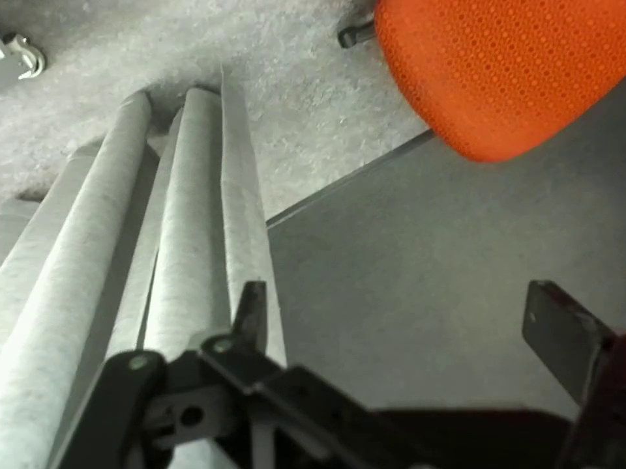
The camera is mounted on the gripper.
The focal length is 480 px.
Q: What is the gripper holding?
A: Nothing, it looks empty.
Q: Find the distance between the orange chair located at (514,71) and the camera.
A: 950 millimetres
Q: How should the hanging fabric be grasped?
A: Gently pinch an edge or fold.
Q: Determine whether the point at (296,127) or the point at (115,434) is closer to the camera.
A: The point at (115,434)
Q: If you measured from the camera, would the point at (471,51) or the point at (408,122) be closer?
A: The point at (471,51)
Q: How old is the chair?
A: I can't tell the chair's age from this photo.
